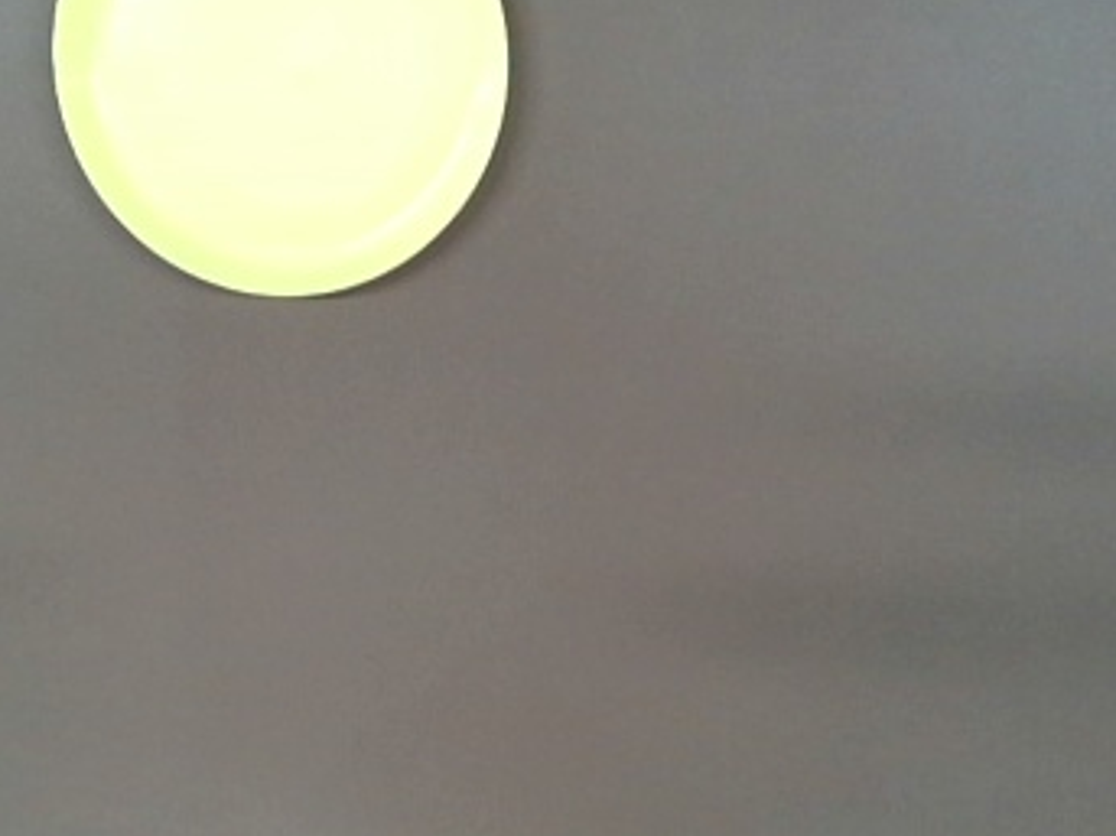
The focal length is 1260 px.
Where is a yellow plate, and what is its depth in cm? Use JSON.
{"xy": [278, 27], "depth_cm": 51.5}
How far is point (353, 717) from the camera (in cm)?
61.7
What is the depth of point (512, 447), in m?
0.571
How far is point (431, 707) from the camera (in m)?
0.614
